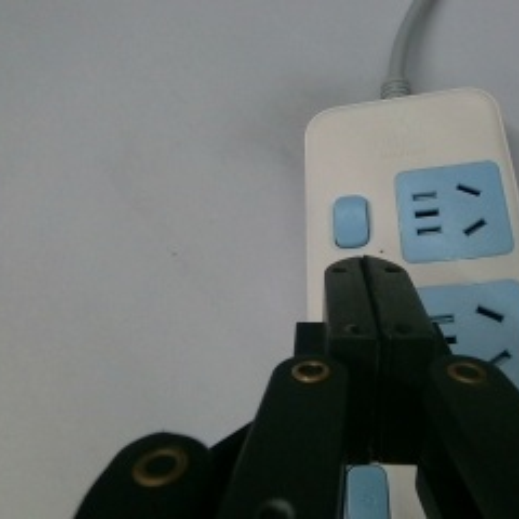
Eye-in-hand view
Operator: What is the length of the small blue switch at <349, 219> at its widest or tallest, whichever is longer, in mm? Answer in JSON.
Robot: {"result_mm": 18}
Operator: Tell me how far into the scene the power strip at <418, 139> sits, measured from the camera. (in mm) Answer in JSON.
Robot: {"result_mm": 164}
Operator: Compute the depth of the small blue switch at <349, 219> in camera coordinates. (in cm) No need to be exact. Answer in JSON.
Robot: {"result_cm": 16}
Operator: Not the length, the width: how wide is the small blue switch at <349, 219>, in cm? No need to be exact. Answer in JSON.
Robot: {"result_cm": 1}
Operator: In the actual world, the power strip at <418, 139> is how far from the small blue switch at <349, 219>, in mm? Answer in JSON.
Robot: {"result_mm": 39}
